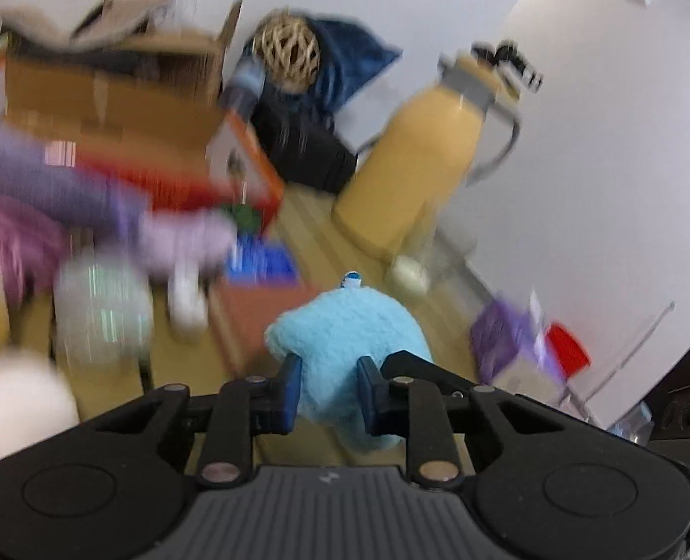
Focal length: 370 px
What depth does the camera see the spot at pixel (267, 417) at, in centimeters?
9.8 cm
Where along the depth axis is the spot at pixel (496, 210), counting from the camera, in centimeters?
205.6 cm
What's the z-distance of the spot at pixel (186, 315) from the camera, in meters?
0.208 m
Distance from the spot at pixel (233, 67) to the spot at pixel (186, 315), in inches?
36.2 in
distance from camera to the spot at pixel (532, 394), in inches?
15.2 in
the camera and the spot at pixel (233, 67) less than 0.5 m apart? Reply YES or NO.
NO
